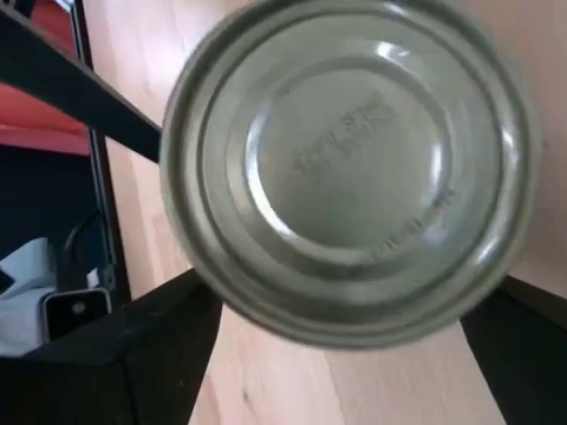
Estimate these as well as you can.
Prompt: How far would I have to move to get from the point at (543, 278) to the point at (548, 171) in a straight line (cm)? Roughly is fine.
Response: 3

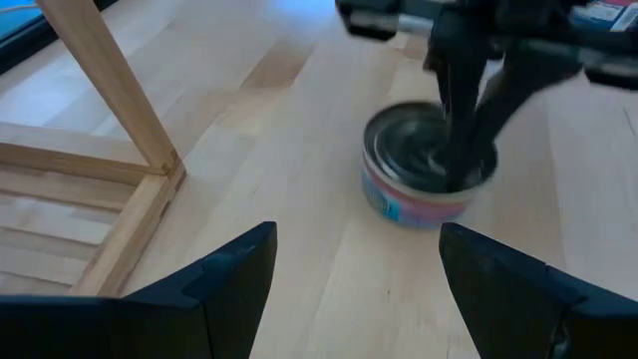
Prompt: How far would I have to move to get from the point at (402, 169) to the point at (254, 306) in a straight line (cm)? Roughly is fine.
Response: 13

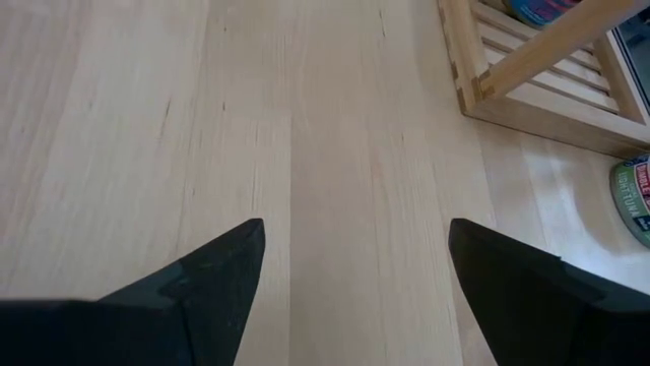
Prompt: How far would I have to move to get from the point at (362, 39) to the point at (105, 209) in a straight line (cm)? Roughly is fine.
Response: 18

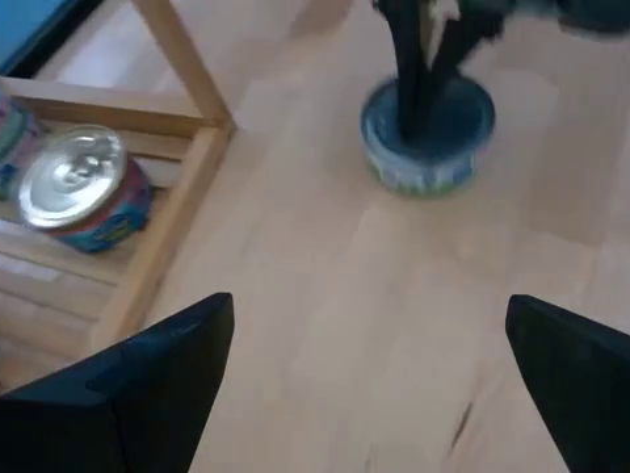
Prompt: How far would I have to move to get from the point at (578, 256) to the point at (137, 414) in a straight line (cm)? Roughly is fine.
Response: 25

